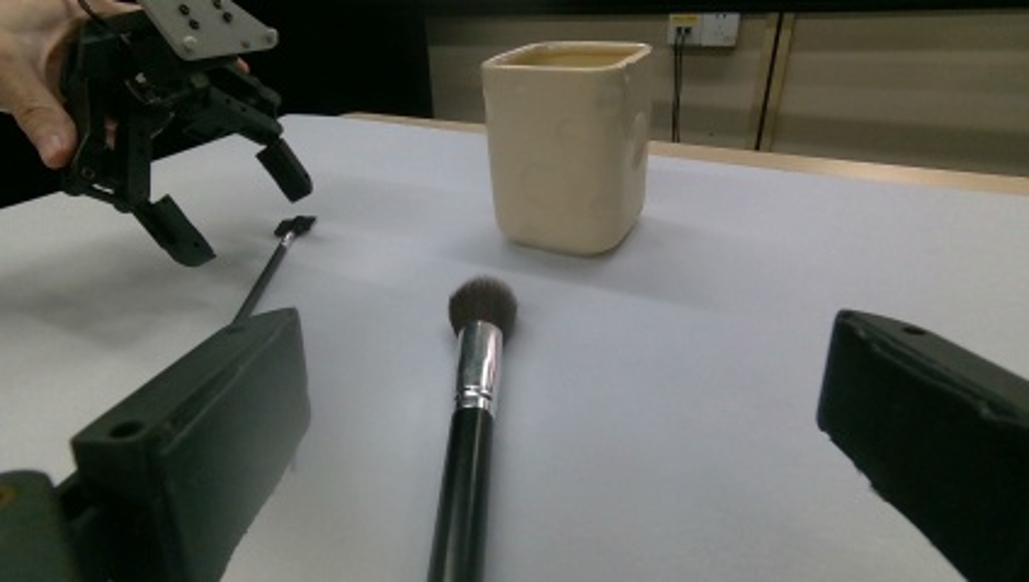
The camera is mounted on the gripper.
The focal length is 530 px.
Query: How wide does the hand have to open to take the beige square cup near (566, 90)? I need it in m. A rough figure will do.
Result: 0.09
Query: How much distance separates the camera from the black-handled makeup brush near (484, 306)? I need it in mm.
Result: 243
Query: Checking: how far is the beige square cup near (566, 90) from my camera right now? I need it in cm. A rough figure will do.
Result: 26
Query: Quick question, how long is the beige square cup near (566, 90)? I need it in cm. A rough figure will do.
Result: 13
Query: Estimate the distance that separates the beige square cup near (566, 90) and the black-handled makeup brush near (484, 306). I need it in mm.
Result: 117
